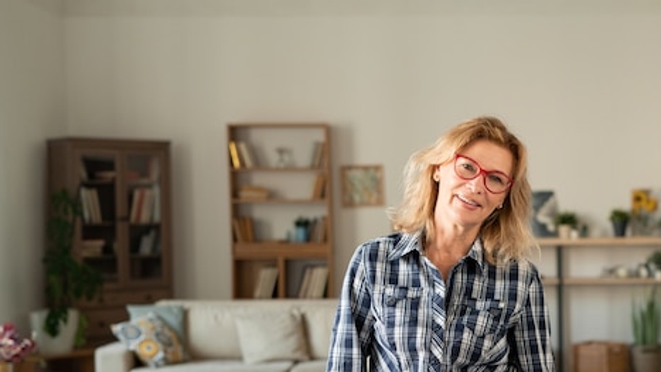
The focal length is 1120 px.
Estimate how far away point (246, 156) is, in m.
9.49
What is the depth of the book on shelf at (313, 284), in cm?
955.5
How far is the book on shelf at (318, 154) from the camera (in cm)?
957.0
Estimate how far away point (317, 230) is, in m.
9.61
